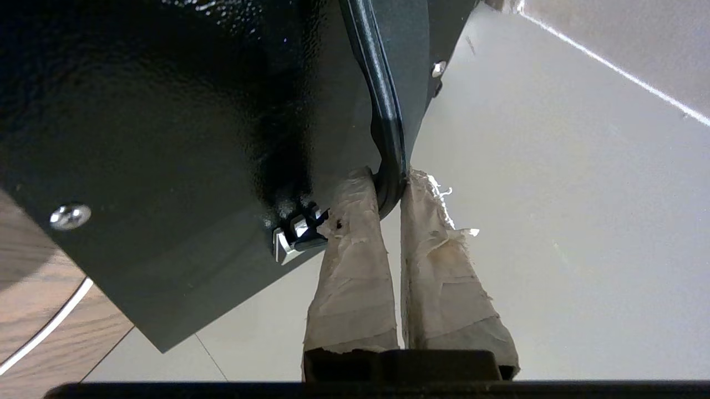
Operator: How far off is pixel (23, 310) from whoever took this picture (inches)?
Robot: 12.6 in.
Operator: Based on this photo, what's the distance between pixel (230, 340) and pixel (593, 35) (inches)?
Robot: 21.0 in.
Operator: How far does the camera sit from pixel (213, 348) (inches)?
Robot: 16.9 in.
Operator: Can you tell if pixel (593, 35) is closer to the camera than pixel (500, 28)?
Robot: Yes.
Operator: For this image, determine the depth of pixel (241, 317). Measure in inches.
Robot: 17.0 in.
